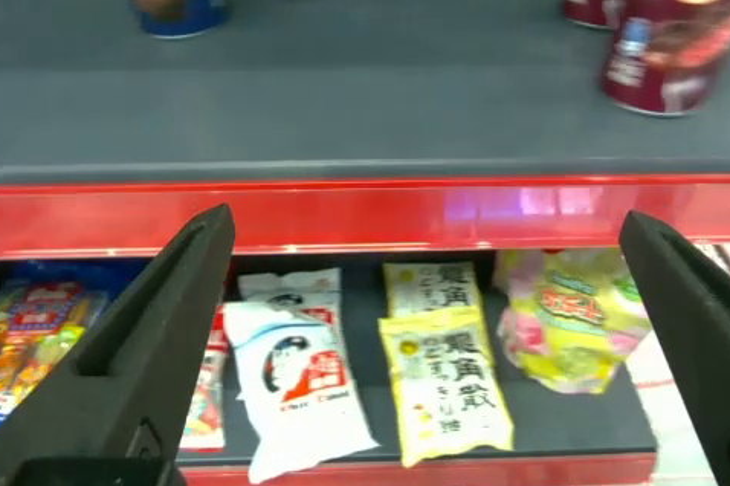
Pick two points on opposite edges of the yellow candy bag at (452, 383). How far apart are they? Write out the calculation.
True size ≈ 11.9 cm
Edges: (393, 393), (494, 376)
Apparent size = √((494 − 393)² + (393 − 376)²) = 102 px
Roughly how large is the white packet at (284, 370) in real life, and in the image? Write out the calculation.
True size ≈ 19.0 cm
Edges: (264, 303), (313, 465)
Apparent size = √((313 − 264)² + (465 − 303)²) = 169 px
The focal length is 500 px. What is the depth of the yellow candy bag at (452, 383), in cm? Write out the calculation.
Depth = focal length × true size ÷ apparent size = 500 × 11.9 ÷ 102 = 58.3 cm
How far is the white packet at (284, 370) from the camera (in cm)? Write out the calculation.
Depth = focal length × true size ÷ apparent size = 500 × 19.0 ÷ 169 = 56.2 cm
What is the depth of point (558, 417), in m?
0.573
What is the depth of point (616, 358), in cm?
54.5
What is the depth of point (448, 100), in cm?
30.6
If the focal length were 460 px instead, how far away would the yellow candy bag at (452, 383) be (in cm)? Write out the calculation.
Depth = focal length × true size ÷ apparent size = 460 × 11.9 ÷ 102 = 53.7 cm
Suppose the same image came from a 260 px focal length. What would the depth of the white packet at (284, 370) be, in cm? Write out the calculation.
Depth = focal length × true size ÷ apparent size = 260 × 19.0 ÷ 169 = 29.2 cm
